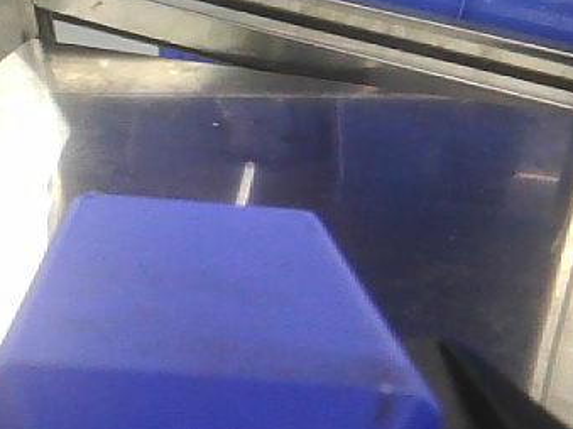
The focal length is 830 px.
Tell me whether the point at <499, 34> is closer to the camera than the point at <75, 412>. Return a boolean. false
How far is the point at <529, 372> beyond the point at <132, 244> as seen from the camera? 0.381 m
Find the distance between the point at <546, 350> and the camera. 0.502 m
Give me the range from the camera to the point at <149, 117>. 0.704 m
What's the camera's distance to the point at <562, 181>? 0.643 m
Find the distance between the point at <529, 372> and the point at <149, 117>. 0.371 m
